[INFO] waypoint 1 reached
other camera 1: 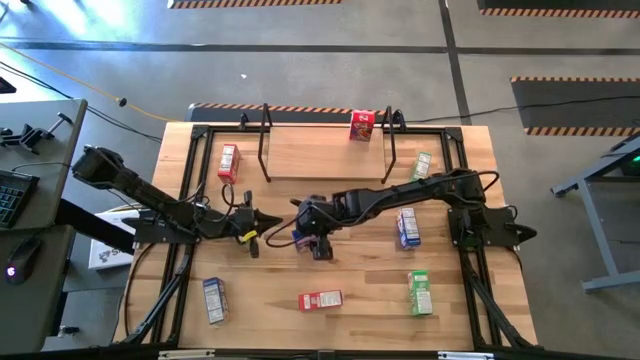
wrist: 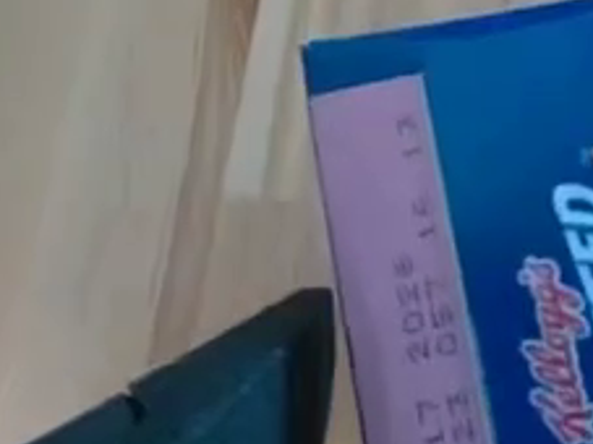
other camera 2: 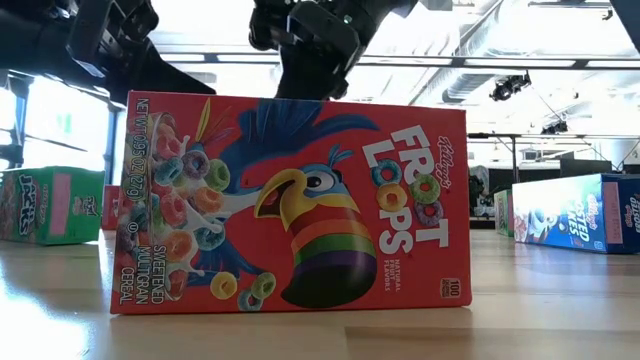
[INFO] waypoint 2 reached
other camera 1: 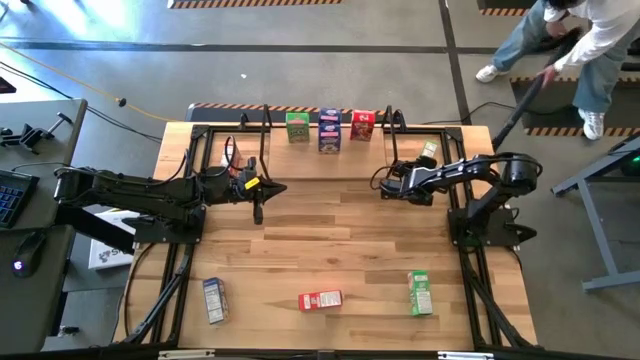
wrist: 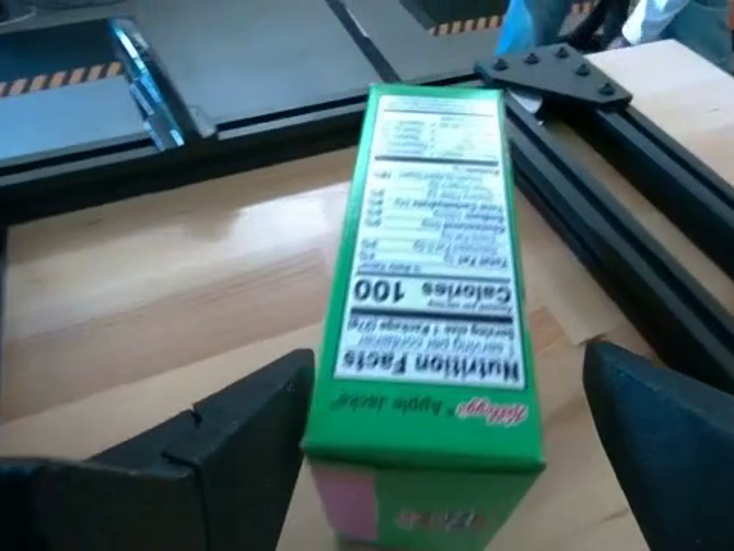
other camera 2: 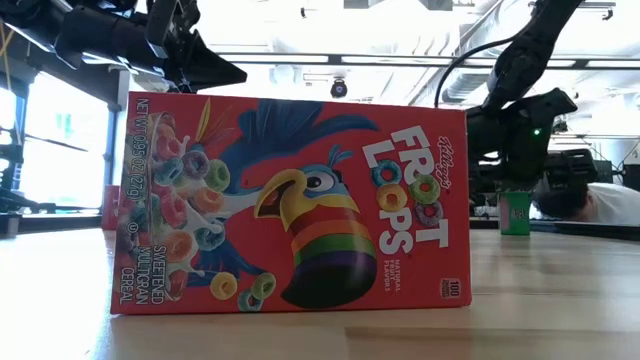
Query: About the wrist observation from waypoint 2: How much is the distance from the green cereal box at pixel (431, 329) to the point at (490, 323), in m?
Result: 0.012 m
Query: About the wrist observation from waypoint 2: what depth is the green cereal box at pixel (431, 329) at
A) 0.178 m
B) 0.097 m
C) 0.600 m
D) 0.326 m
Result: B
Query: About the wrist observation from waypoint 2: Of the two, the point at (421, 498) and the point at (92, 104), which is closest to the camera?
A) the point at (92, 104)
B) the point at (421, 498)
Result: B
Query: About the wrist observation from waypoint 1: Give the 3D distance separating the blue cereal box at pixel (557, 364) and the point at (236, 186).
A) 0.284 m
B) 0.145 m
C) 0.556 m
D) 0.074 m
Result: B
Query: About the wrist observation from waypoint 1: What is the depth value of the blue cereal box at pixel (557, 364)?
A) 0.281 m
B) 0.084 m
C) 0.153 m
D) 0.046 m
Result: B
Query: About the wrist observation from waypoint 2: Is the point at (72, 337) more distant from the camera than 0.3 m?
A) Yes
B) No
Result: B
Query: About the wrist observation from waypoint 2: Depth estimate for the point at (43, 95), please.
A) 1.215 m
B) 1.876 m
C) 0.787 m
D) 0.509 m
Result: B
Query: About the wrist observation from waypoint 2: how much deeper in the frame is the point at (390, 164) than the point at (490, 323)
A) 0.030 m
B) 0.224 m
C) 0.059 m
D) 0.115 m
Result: A
